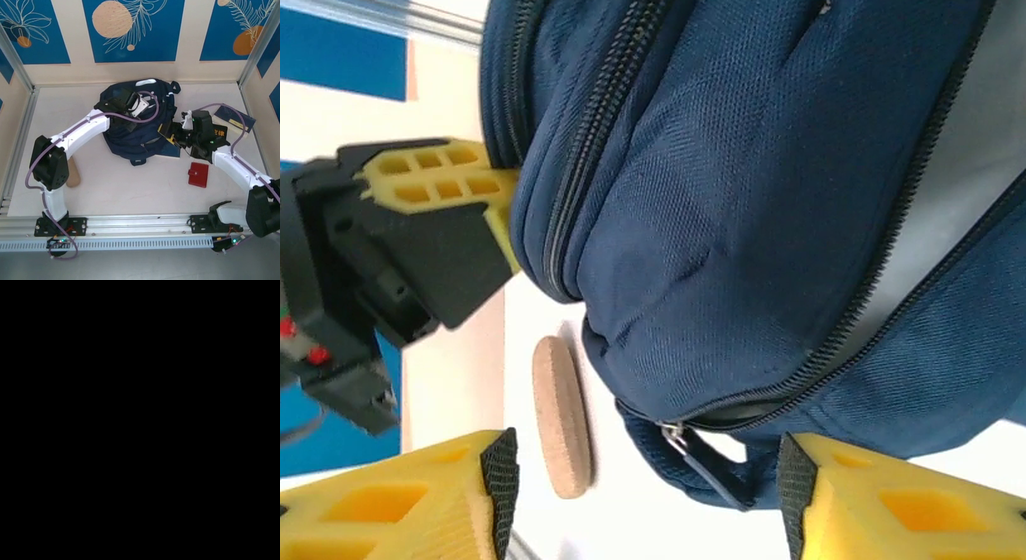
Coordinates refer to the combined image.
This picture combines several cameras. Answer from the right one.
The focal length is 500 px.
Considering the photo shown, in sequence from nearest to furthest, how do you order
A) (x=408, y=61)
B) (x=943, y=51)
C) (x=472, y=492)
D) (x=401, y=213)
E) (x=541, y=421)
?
(x=472, y=492) < (x=943, y=51) < (x=401, y=213) < (x=541, y=421) < (x=408, y=61)

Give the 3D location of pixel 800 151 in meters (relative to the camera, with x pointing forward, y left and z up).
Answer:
(0.110, -0.033, 0.029)

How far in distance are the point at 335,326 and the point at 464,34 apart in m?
0.760

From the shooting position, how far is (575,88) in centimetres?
12.2

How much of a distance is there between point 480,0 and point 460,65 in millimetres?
106

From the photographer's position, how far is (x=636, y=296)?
0.468 ft

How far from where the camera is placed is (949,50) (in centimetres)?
10.9

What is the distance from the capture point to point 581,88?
12.1 centimetres

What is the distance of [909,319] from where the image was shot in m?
0.156

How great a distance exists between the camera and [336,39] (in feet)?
2.196

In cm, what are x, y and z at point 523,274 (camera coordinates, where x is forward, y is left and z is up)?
(65.7, 17.3, 0.7)

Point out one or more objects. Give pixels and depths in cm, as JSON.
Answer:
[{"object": "backpack", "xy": [746, 202], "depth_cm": 11.5}, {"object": "round cork disc", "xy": [559, 416], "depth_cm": 47.1}]

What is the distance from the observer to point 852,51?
0.103 metres

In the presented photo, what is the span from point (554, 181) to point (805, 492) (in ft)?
0.320

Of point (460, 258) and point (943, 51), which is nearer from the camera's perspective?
point (943, 51)

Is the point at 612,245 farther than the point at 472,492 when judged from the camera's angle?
Yes

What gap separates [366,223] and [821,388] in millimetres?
156

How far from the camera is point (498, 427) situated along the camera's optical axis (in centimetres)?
76.8
